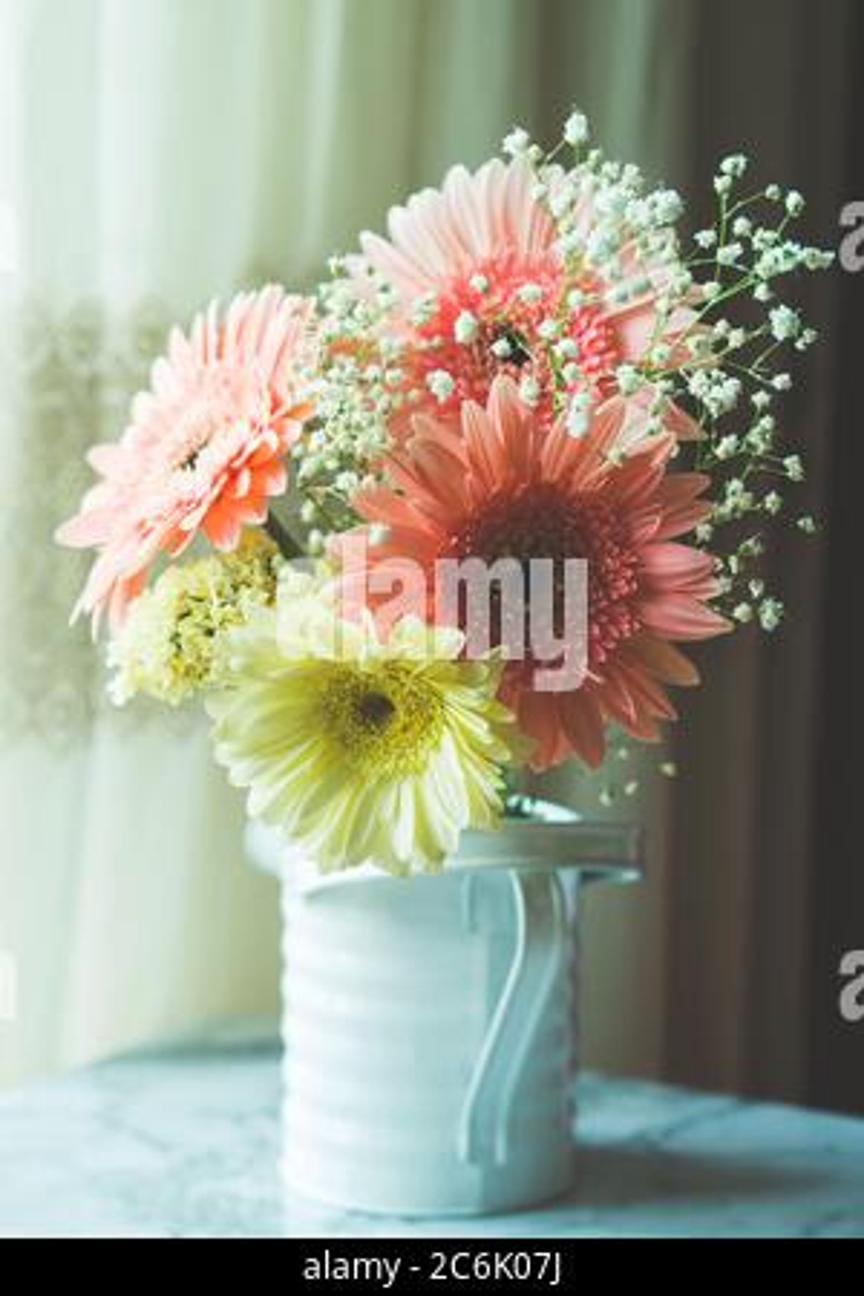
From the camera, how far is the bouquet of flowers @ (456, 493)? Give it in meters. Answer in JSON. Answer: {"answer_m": 0.820}
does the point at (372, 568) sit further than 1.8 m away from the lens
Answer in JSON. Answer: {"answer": false}
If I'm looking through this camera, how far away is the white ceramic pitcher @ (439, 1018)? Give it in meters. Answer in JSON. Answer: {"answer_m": 0.939}
